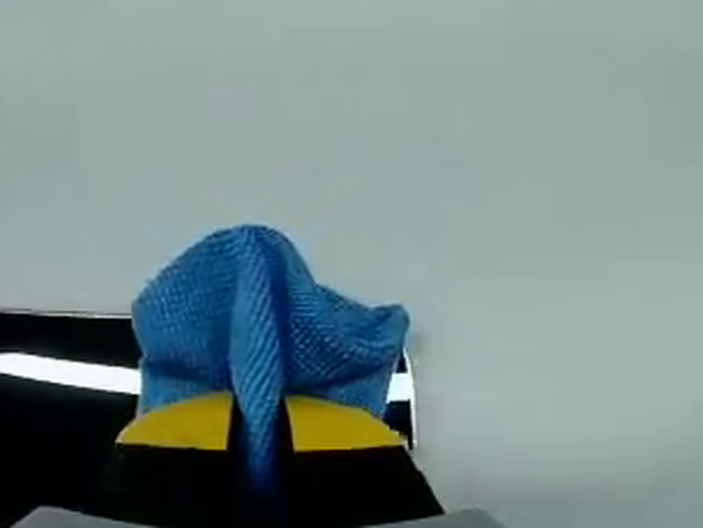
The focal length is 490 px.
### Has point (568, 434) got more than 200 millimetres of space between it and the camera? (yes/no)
no

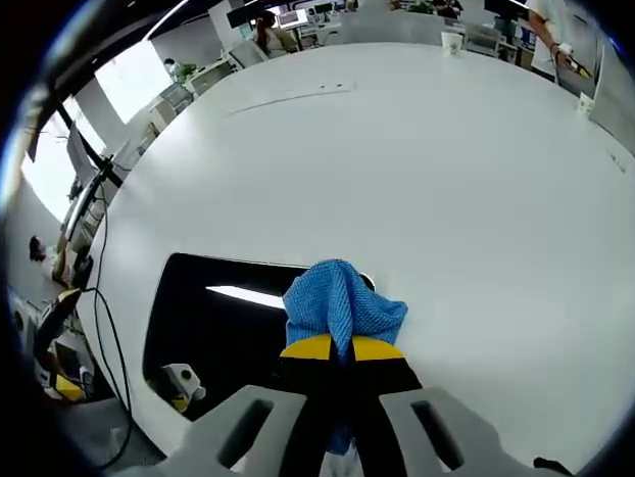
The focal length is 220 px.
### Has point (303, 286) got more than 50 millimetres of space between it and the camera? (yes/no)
yes

